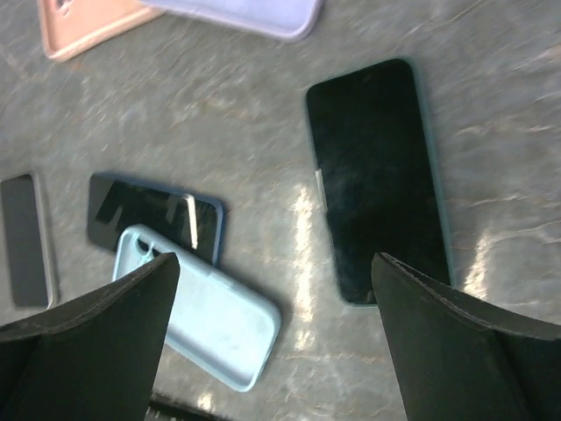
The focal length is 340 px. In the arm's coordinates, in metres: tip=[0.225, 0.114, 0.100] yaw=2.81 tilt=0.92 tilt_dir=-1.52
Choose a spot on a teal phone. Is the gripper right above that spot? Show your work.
Teal phone: at (377, 175)
Spot straight below the gripper: (330, 238)
Offset right in the image ≈ 0.030 m
Offset up in the image ≈ 0.040 m
Image right, in the arm's axes = (cos(yaw), sin(yaw)) = (cos(2.81), sin(2.81)) = (-0.946, 0.326)
Image up, in the arm's axes = (-sin(yaw), cos(yaw)) = (-0.326, -0.946)
Move = offset right · image right + offset up · image up = 0.030 · (-0.946, 0.326) + 0.040 · (-0.326, -0.946) = (-0.041, -0.028) m
Goal = tip + move = (0.225, 0.114) + (-0.041, -0.028) = (0.184, 0.086) m
Length of the move = √((-0.041)² + (-0.028)²) = 0.050 m
Lined up (within 0.02 m)? 0.050 ≥ 0.02, so no
